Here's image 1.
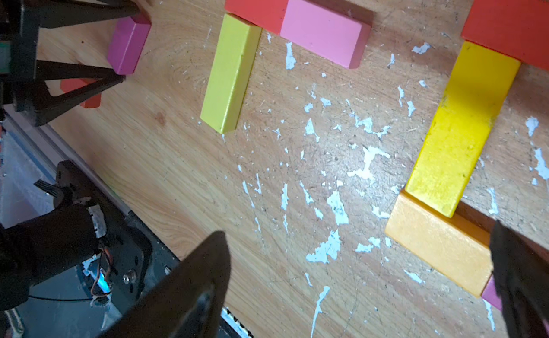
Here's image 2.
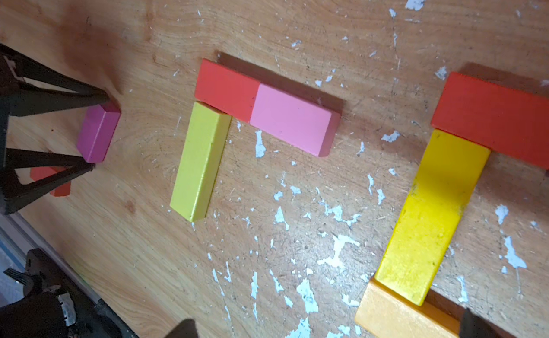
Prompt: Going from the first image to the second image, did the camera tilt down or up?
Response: Up.

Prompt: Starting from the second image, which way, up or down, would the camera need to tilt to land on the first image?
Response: Down.

